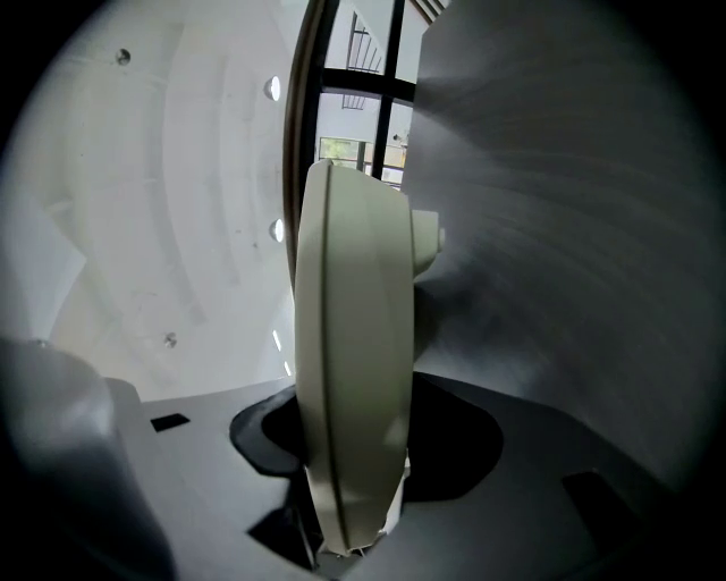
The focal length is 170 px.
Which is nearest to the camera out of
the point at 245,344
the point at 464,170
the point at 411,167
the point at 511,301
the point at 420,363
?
the point at 511,301

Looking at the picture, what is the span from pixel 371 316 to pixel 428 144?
0.965 feet

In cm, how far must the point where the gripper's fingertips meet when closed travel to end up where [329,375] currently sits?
5.1

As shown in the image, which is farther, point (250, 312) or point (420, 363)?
point (250, 312)

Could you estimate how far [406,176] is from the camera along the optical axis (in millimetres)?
299

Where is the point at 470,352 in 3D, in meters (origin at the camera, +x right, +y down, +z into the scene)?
(0.100, 0.060, 0.143)

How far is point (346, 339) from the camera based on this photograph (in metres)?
0.065

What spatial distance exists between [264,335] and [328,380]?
3749mm

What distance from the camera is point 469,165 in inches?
5.54

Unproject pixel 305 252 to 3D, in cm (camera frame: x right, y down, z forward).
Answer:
(-2.5, -1.6, 6.8)

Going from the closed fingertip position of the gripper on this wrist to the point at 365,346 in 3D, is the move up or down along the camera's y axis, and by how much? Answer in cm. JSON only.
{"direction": "up", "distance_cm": 3.0}

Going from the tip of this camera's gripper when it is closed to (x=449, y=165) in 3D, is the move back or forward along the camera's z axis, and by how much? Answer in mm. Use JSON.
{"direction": "forward", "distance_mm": 64}

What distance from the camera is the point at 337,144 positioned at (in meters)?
4.924

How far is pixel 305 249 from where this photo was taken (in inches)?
2.68

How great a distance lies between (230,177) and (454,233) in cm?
478.9

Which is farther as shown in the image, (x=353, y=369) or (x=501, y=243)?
(x=501, y=243)

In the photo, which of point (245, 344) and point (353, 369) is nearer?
point (353, 369)

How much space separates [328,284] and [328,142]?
23.483ft

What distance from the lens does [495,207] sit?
0.117 metres

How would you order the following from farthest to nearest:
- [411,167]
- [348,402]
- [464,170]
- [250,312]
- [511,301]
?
[250,312] → [411,167] → [464,170] → [511,301] → [348,402]

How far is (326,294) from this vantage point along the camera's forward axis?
65mm

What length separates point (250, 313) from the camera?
3328mm

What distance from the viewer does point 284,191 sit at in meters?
0.380

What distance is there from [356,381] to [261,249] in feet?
17.927

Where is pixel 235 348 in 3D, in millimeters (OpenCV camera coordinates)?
(-2402, 1088, 2613)

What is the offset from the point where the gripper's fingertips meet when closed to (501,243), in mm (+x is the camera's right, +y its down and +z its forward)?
(117, -91, 8)

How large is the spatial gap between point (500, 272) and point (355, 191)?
0.411 ft
